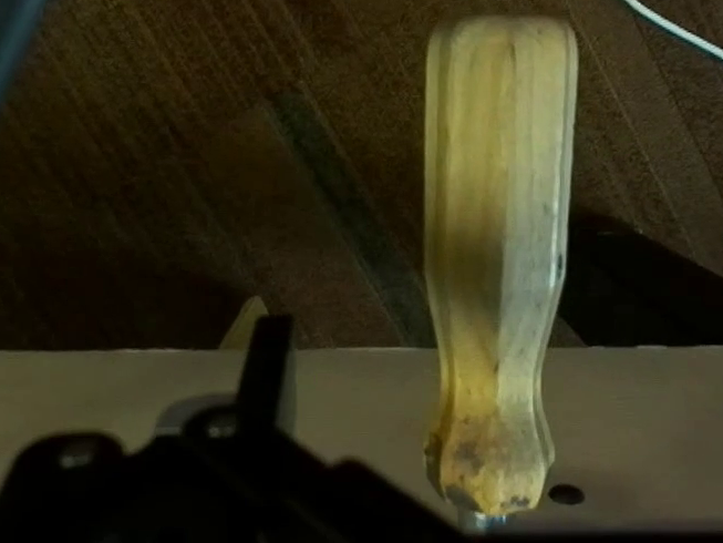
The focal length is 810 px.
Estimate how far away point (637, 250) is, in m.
0.885
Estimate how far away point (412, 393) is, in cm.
42.2
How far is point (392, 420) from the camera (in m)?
0.389
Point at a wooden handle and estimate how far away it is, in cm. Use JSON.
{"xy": [501, 89], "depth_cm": 18.4}
